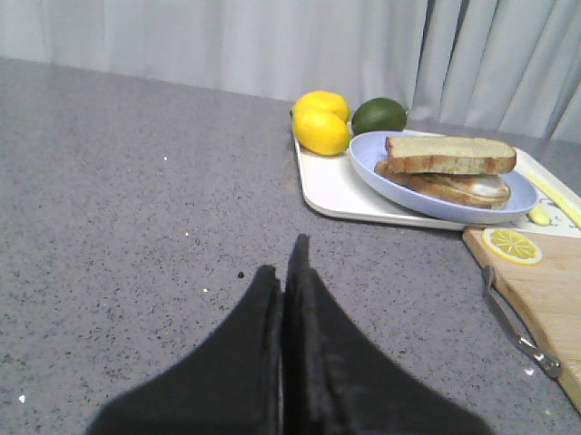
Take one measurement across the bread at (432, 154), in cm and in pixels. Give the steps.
True span ≈ 13.6 cm
Opposite edges: (387, 153), (515, 156)
Apparent span = √((515 − 387)² + (156 − 153)²) = 128 px
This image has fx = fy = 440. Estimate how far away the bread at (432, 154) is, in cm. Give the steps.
Distance from the camera = focal length × true span / apparent span = 440 × 13.6 / 128 = 46.8 cm
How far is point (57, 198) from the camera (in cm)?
41.9
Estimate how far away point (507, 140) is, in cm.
80.0
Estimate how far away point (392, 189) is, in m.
0.47
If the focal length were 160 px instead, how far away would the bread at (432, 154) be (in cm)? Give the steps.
Distance from the camera = focal length × true span / apparent span = 160 × 13.6 / 128 = 17.0 cm
